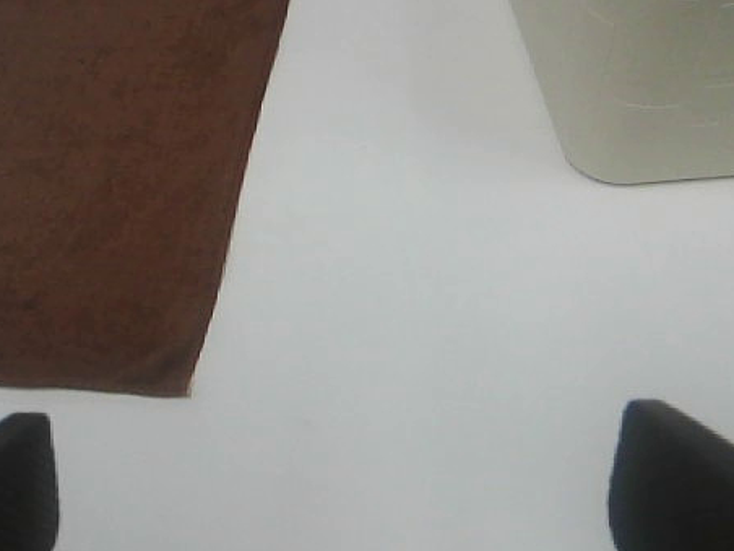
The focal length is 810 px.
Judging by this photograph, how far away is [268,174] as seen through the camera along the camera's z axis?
49.3cm

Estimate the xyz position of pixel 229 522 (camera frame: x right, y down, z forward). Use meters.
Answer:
(-0.061, 0.109, 0.361)

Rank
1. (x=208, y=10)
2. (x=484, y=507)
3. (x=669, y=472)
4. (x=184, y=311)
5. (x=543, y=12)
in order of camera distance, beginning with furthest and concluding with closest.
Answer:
(x=208, y=10) → (x=543, y=12) → (x=184, y=311) → (x=484, y=507) → (x=669, y=472)

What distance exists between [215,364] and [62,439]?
0.080 m

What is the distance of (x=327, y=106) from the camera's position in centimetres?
53.1

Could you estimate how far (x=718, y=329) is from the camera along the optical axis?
424 millimetres

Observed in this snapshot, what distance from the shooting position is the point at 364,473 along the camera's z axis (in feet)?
1.231

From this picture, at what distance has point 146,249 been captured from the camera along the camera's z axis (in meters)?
0.453

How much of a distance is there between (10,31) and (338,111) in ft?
0.833

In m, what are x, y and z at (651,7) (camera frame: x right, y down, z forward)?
(0.133, -0.126, 0.388)

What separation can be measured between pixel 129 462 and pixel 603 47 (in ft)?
1.023

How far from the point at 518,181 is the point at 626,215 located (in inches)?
2.49

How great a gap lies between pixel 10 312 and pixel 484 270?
0.256 m

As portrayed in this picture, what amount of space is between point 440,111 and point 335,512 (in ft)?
0.902

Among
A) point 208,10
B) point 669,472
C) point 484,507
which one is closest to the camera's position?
point 669,472

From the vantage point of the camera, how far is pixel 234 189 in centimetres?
48.3

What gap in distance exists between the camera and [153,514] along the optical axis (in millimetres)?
363

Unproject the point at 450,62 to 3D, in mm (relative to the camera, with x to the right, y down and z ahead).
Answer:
(57, -146, 558)

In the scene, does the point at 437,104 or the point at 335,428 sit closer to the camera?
the point at 335,428

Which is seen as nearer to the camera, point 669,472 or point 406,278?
point 669,472

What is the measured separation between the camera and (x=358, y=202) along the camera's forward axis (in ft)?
1.570

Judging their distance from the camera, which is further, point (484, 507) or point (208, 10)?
point (208, 10)

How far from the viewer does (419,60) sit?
559 mm
